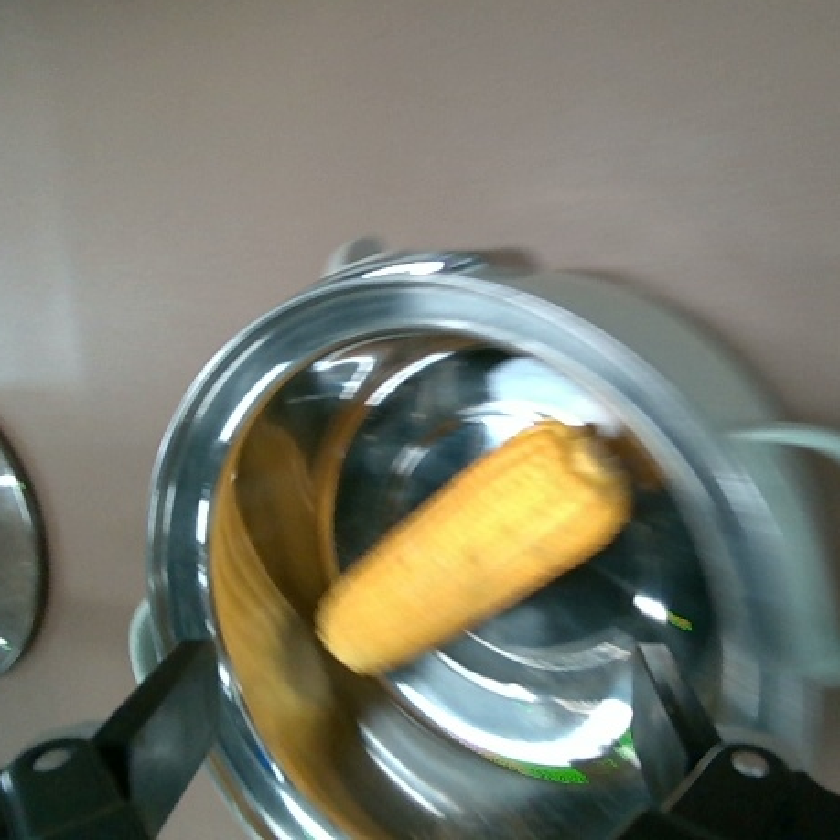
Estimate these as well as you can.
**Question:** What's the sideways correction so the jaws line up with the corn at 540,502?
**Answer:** 3.2 cm right

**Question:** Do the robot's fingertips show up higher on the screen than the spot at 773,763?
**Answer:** yes

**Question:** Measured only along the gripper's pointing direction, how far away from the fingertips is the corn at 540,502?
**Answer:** about 7.3 cm

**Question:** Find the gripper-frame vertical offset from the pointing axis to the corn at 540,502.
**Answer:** 1.9 cm up

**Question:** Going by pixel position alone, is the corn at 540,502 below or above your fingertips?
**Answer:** above

